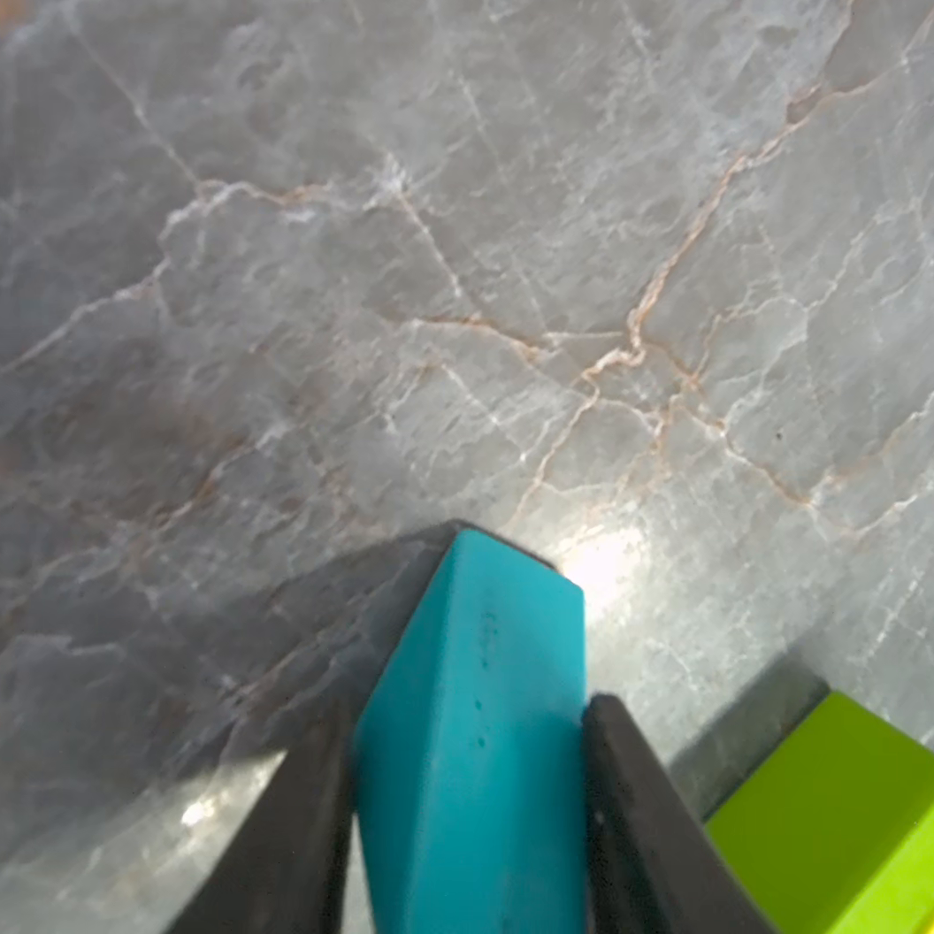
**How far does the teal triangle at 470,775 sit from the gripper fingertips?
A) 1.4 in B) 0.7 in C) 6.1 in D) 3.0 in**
B)

